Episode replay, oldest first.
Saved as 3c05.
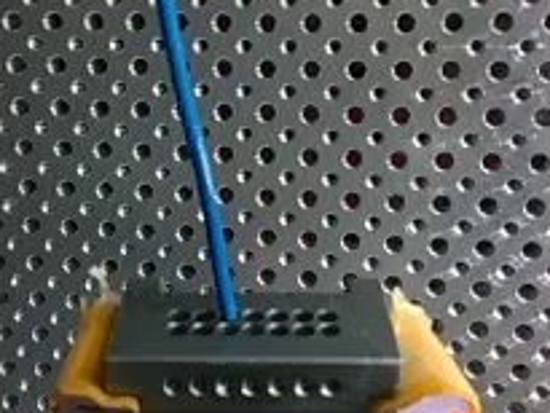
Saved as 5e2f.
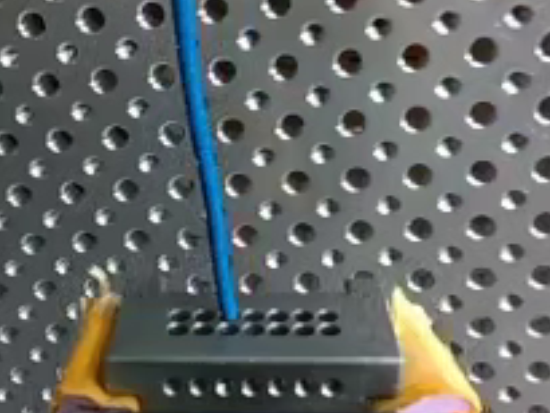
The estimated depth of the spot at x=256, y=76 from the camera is 25.9 cm.
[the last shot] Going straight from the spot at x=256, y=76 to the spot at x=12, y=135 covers 8.9 cm.
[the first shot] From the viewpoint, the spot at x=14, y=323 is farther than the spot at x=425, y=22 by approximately 6.9 cm.
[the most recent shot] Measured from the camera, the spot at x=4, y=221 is 29.6 cm away.
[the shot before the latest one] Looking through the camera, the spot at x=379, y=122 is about 36.4 cm away.
